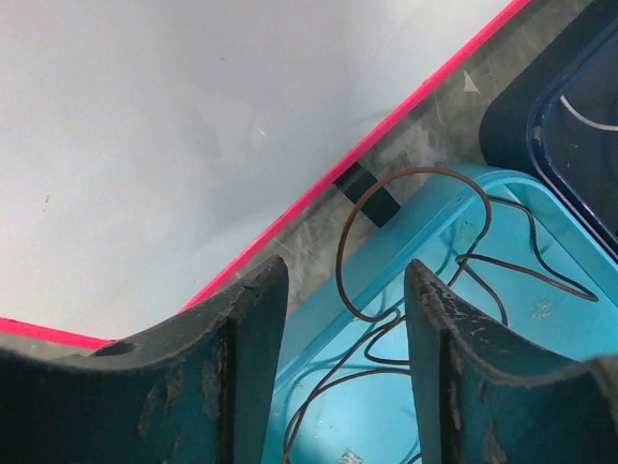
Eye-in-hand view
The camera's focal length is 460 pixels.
> quick depth q: does the whiteboard near <149, 89> need to go farther from the cam or closer to the cam to get to the teal bin near <357, 432>?
[1] closer [2] farther
[2]
> Which horizontal direction must the whiteboard near <149, 89> itself travel to be centred in the picture?
[1] right [2] left
[1]
> Which side is the whiteboard near <149, 89> on compared to the navy tray near <540, 143> in the image, right or left?
[1] left [2] right
[1]
